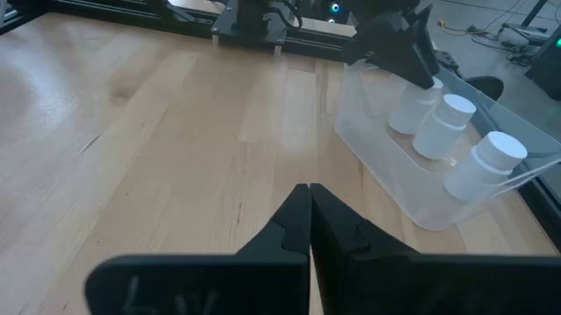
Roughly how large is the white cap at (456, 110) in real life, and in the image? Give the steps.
True size ≈ 3.3 cm
Opposite edges: (442, 101), (469, 119)
Size in pixels = √((469 - 442)² + (119 - 101)²) = 32 px
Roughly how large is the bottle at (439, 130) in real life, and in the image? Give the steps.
True size ≈ 7.6 cm
Opposite edges: (423, 155), (463, 97)
Size in pixels = √((463 - 423)² + (155 - 97)²) = 70 px
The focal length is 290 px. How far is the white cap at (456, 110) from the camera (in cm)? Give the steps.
Depth = focal length · true size / size in pixels = 290 · 3.3 / 32 = 29.9 cm
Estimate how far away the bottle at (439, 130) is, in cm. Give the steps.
Depth = focal length · true size / size in pixels = 290 · 7.6 / 70 = 31.5 cm
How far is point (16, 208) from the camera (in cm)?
23.4
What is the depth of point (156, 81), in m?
0.391
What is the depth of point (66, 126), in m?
0.308
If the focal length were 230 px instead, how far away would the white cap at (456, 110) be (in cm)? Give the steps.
Depth = focal length · true size / size in pixels = 230 · 3.3 / 32 = 23.7 cm
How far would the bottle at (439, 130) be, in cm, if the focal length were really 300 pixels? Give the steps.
Depth = focal length · true size / size in pixels = 300 · 7.6 / 70 = 32.6 cm
